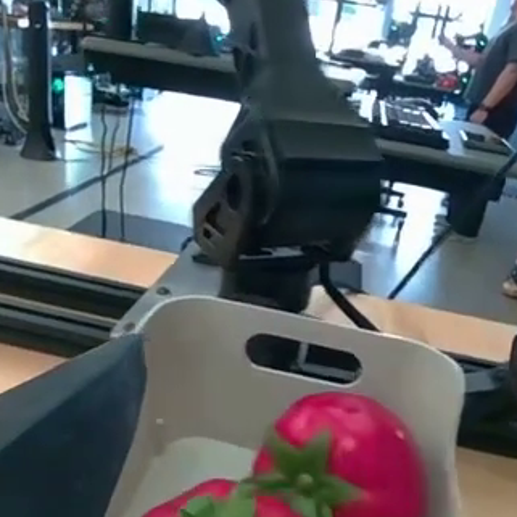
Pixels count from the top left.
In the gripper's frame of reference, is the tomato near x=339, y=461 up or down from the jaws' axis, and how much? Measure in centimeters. In the gripper's frame, the vertical correction needed to align with the tomato near x=339, y=461 is 7.0 centimeters down.
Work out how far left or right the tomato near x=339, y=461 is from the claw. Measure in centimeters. From here, 1.0 centimeters to the right.
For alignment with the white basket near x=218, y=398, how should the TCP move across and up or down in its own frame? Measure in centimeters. Move 4.2 centimeters to the left and 8.9 centimeters down.
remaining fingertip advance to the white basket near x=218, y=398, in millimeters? Still 123 millimeters.
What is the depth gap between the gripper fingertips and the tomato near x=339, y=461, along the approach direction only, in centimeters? 5.5 centimeters along the approach axis.
